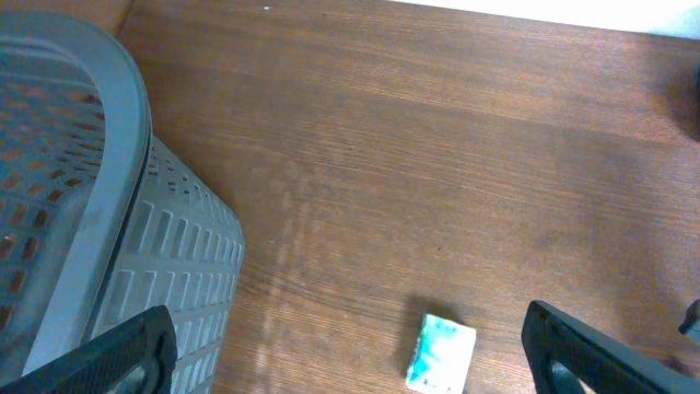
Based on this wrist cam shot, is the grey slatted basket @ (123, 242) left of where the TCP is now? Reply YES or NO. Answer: YES.
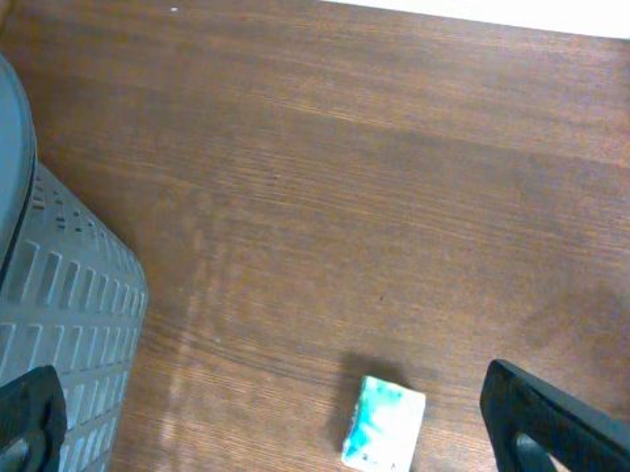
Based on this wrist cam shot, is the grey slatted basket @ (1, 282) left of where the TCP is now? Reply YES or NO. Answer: YES.
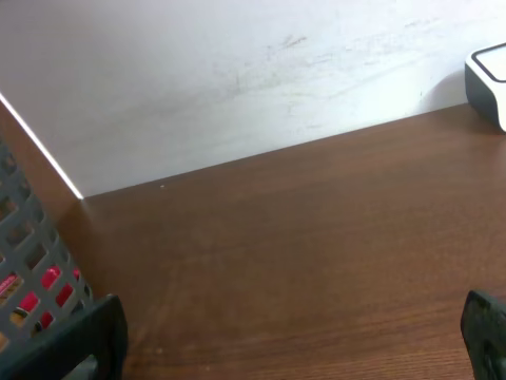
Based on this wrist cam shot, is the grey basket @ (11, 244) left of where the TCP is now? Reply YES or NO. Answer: YES.
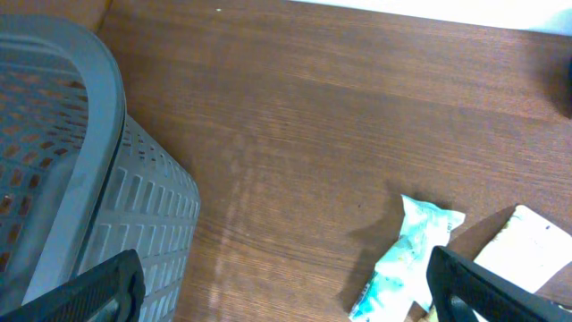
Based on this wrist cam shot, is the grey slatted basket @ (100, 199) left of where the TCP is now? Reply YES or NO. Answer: YES.
